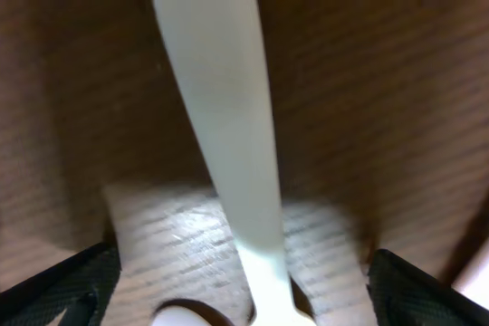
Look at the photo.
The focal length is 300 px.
> What does the arm have to do, in the gripper's frame, to bring its fingertips to the white spoon near [210, 28], in inches? Use signs: + is left and down and forward.
0.3, -2.8, 0.2
